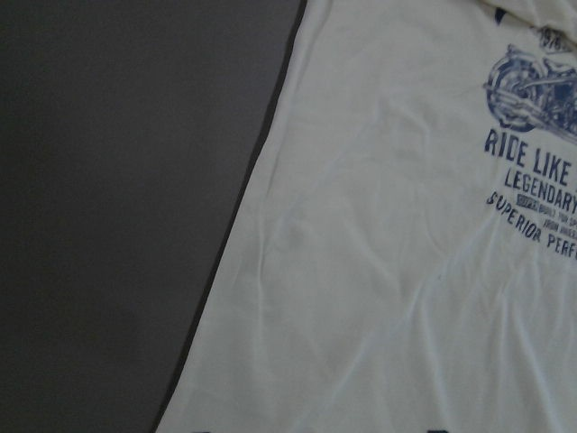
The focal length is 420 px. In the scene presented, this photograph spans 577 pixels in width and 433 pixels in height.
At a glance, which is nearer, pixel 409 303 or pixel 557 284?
pixel 409 303

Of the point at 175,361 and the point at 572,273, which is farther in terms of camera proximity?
the point at 572,273

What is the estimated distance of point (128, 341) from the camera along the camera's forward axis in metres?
0.196

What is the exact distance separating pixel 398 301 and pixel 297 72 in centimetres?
13.6

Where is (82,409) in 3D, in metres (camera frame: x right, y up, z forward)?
(-0.093, -0.087, 0.189)

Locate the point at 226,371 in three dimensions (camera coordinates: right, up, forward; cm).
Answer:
(-3.1, -7.6, 20.9)

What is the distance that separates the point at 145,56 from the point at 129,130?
3.7cm

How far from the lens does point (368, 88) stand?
0.236 meters

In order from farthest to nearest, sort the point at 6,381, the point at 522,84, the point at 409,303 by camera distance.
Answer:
the point at 522,84
the point at 409,303
the point at 6,381

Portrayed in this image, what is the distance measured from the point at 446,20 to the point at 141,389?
26.7 cm

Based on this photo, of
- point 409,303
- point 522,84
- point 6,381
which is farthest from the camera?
point 522,84

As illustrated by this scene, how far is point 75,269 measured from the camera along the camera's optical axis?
0.622ft

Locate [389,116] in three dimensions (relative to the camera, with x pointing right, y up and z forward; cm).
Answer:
(5.8, 5.8, 24.0)

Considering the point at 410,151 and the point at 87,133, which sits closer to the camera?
the point at 87,133

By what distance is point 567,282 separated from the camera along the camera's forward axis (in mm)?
277

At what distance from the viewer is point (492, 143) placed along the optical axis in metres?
0.262

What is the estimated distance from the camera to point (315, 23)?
0.226 m

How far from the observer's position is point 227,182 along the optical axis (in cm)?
21.2

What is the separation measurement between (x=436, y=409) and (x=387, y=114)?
170 millimetres

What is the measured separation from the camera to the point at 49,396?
0.607 feet

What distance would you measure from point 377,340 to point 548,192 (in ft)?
0.517

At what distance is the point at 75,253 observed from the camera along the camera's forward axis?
7.47 inches

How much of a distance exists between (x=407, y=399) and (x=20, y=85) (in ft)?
0.810
